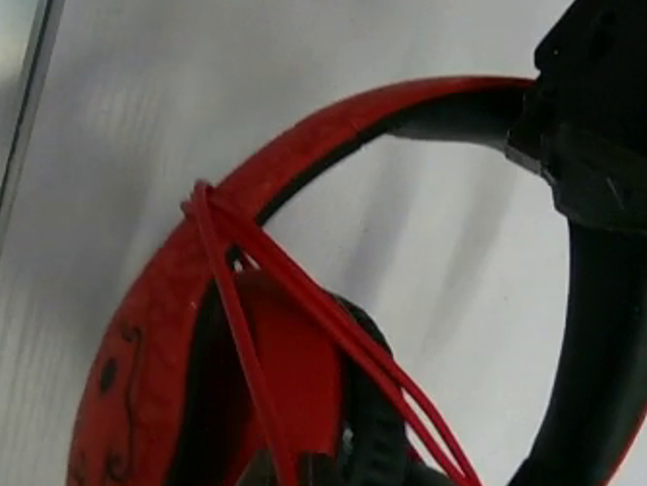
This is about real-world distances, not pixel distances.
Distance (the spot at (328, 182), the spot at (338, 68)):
4.5 cm
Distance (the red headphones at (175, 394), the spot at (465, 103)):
10.6 cm
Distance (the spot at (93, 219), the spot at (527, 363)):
24.6 cm
